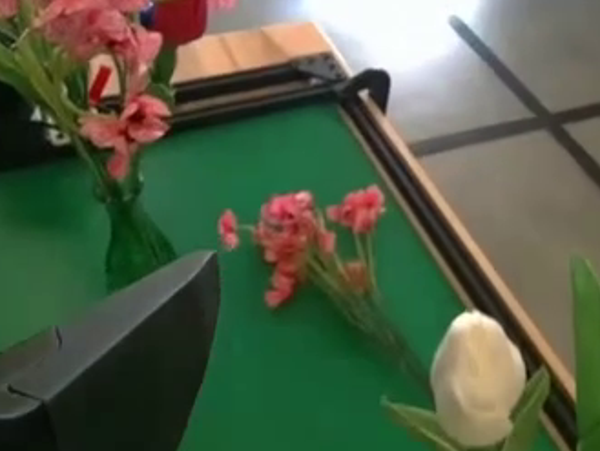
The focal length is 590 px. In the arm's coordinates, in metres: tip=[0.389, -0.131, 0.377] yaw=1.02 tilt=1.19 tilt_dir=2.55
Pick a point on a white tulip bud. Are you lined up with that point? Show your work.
White tulip bud: pixel (476, 369)
Spot straight below the gripper: below the image
Error right in the image ≈ 0.027 m
Error up in the image ≈ 0.023 m
Image right, in the arm's axes = (cos(yaw), sin(yaw)) = (cos(1.02), sin(1.02)) = (0.523, 0.852)
Image up, in the arm's axes = (-sin(yaw), cos(yaw)) = (-0.852, 0.523)
Move = error right × image right + error up × image up = 0.027 × (0.523, 0.852) + 0.023 × (-0.852, 0.523) = (-0.005, 0.035) m
New position = tip + move = (0.389, -0.131) + (-0.005, 0.035) = (0.384, -0.096) m
Length of the move = √((-0.005)² + 0.035²) = 0.035 m
Lined up (within 0.02 m)? 0.035 ≥ 0.02, so no
